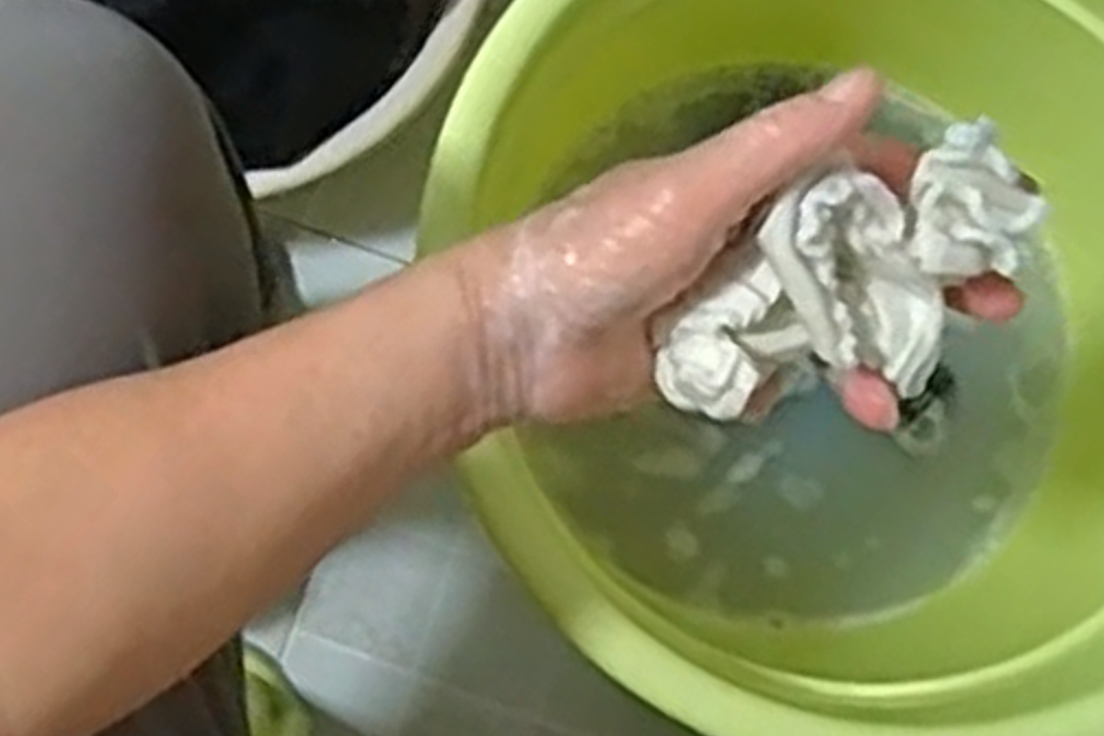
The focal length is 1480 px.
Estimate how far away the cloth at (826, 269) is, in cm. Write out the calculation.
Edges: (987, 121), (713, 422)
True size ~ 11.2 cm
Apparent size = sqrt((987 - 713)**2 + (422 - 121)**2) = 407 px
Distance from the camera = focal length * true size / apparent size = 1480 * 11.2 / 407 = 40.7 cm
